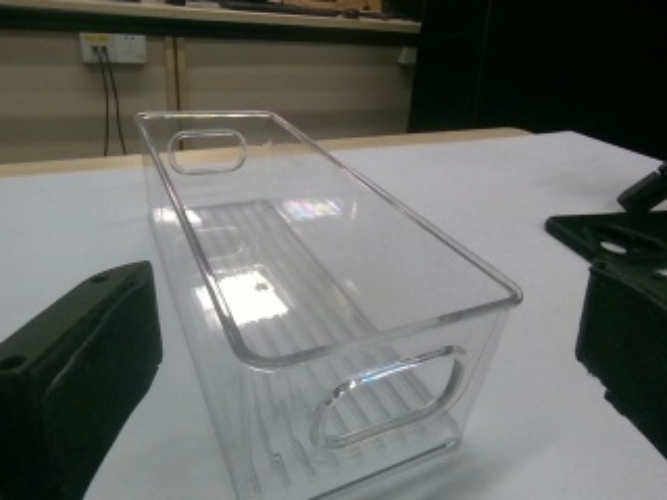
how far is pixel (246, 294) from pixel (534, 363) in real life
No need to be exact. 162mm
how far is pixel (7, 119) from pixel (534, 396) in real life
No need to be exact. 1491mm
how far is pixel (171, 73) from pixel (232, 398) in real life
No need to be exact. 1485mm
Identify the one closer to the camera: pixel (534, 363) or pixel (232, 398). pixel (232, 398)
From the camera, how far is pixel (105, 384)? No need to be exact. 73mm
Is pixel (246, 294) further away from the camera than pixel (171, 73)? nope
